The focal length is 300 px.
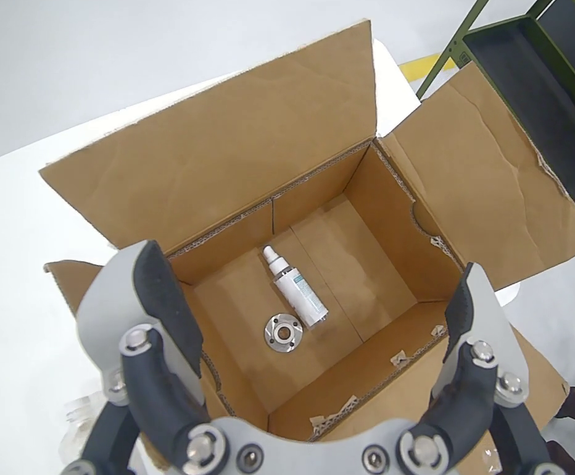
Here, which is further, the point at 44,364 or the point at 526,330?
the point at 526,330

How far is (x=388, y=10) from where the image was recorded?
4.521 feet

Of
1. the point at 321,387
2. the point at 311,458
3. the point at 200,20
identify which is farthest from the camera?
the point at 200,20

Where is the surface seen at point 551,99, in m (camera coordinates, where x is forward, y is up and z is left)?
(0.897, 0.475, -0.895)

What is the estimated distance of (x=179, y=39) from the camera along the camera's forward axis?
137.4cm

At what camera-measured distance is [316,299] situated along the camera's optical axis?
399 millimetres

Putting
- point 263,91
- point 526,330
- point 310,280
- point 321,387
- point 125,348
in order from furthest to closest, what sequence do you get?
point 526,330
point 310,280
point 321,387
point 263,91
point 125,348

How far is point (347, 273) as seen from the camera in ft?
1.428

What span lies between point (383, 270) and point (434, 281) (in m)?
0.082

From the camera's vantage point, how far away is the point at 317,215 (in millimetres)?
455

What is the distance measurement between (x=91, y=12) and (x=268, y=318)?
1.777 metres

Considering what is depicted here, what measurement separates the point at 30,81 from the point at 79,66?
0.227 metres

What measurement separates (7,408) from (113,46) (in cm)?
151.3

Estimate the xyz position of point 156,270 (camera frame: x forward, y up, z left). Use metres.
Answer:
(0.107, -0.012, 0.046)

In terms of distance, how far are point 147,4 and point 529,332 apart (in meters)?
2.272

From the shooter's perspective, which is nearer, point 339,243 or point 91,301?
point 91,301

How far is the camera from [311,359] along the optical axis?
1.322 feet

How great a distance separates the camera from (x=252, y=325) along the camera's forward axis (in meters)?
0.414

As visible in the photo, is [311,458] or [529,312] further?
[529,312]

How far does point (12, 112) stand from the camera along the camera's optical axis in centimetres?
131.4

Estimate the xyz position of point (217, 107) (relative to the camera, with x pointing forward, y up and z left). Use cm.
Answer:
(21.8, 9.3, 5.0)

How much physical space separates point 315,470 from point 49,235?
556mm

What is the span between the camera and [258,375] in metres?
0.397
